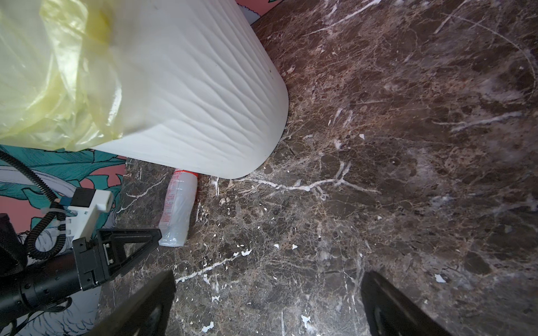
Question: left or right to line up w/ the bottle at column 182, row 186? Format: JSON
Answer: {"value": "left"}

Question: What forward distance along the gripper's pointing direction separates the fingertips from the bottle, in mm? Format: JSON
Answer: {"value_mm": 250}

